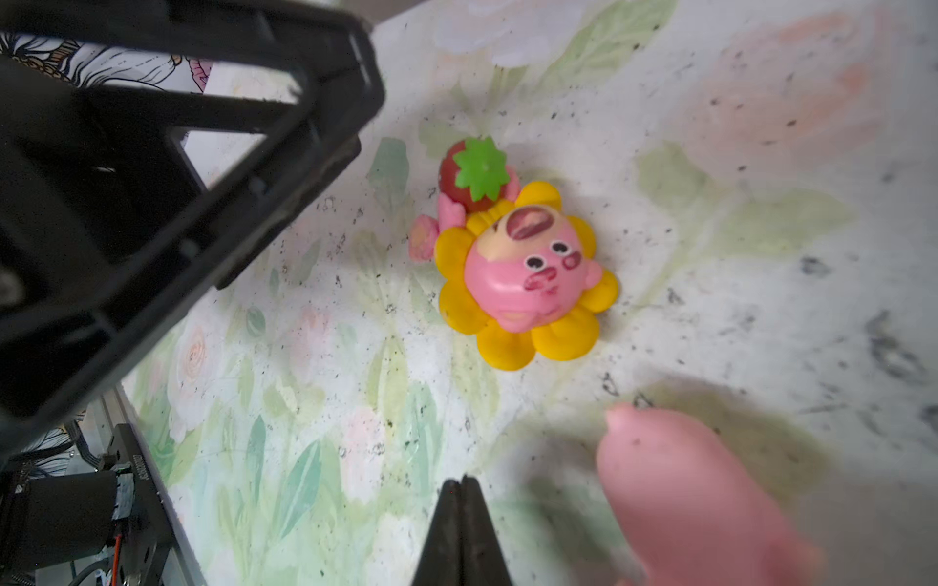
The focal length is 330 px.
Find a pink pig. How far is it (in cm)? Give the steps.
Position in the image: (529, 267)
Edges: (480, 306), (576, 233)
Size in pixels = sqrt((576 - 480)**2 + (306 - 233)**2) = 121 px
Real size ~ 3.2 cm
Distance from the camera = focal length * real size / size in pixels = 330 * 3.2 / 121 = 8.7 cm
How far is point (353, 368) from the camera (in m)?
0.170
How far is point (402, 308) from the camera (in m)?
0.159
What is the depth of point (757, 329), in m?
0.085
